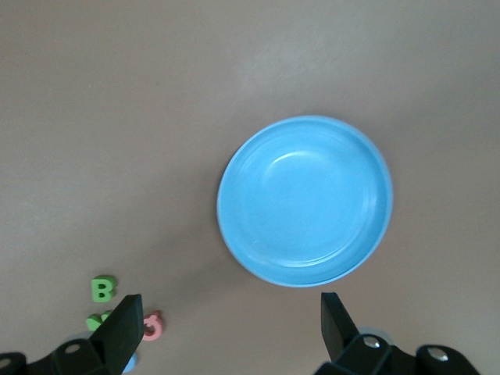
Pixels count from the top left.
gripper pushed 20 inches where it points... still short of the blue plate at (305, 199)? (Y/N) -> N.
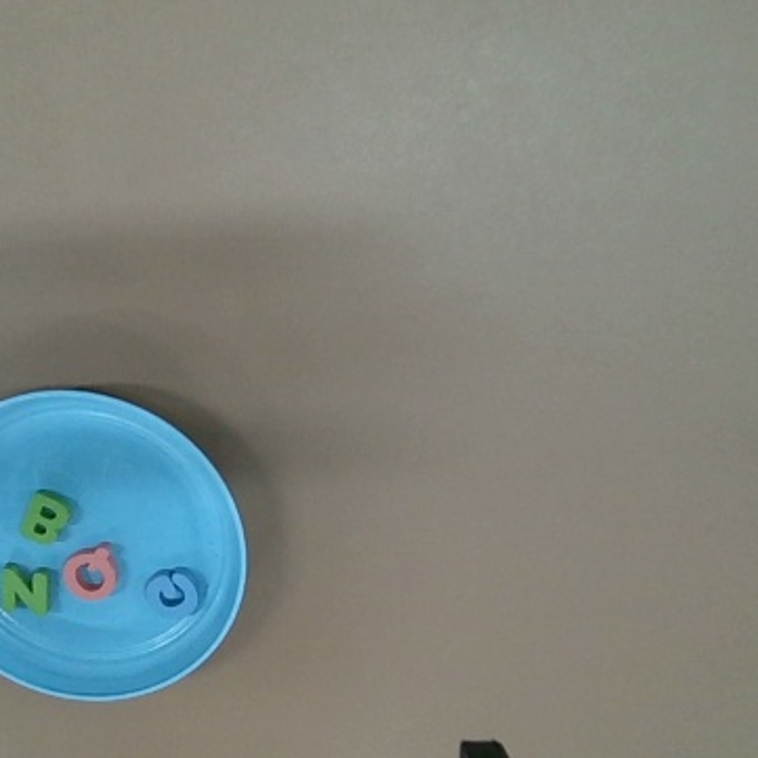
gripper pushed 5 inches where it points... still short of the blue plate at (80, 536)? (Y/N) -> Y.
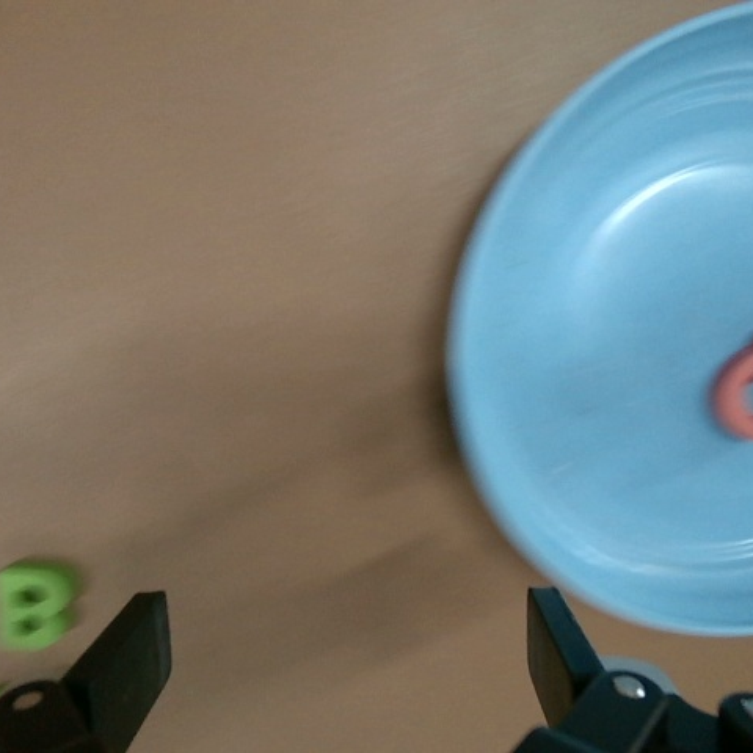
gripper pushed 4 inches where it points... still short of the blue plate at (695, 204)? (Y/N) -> N.
